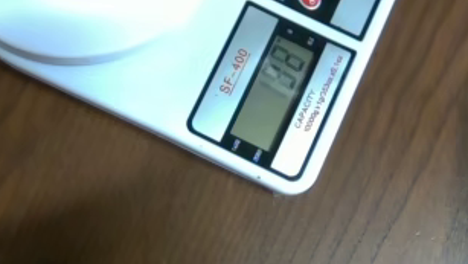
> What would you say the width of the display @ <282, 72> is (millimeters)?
19 mm
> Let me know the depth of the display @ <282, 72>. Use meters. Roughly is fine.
0.22 m
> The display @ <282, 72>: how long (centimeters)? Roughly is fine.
5 cm
